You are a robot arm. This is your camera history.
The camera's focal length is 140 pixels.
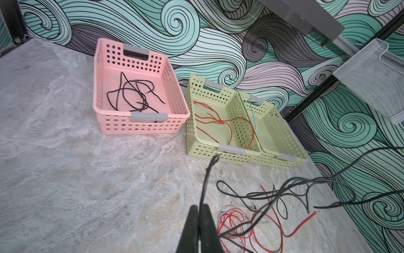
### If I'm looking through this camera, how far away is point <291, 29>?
21.4 inches

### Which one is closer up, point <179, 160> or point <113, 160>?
point <113, 160>

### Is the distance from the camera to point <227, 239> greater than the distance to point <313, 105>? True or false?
false

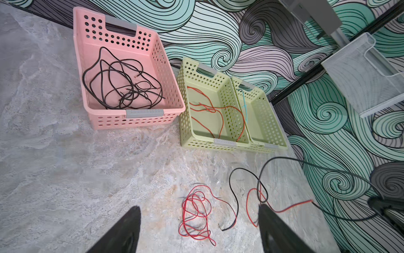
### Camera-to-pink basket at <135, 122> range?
13.6 inches

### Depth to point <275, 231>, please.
2.8 inches

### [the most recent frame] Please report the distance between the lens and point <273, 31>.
22.1 inches

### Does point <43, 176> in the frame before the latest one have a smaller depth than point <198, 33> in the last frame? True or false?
true

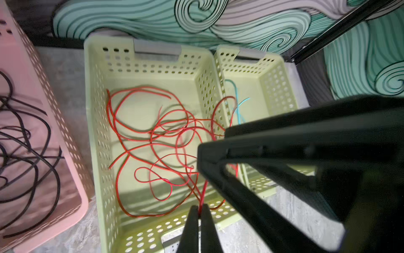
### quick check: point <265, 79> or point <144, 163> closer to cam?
point <144, 163>

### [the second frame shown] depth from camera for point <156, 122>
15.1 inches

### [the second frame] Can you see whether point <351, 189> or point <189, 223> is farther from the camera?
point <351, 189>

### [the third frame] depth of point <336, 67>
19.4 inches

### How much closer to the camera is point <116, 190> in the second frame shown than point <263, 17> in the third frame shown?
3.5 inches

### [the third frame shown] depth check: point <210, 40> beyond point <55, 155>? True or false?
true

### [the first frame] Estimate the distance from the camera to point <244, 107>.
20.9 inches

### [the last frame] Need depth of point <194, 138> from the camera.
12.4 inches

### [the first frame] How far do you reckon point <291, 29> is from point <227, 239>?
27.1 inches

